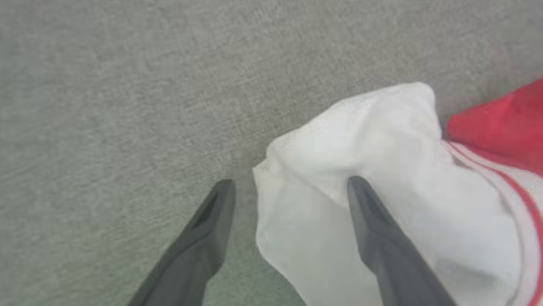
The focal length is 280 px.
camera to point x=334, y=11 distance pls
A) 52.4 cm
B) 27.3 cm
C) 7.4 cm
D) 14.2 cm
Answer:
D) 14.2 cm
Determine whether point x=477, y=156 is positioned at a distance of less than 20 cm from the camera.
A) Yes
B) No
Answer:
A) Yes
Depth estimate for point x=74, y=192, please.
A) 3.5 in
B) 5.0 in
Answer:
B) 5.0 in
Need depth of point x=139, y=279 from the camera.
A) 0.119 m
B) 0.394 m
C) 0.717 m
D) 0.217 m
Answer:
A) 0.119 m
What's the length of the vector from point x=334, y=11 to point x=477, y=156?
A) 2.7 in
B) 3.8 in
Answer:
B) 3.8 in
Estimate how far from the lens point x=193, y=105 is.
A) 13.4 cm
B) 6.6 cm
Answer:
A) 13.4 cm
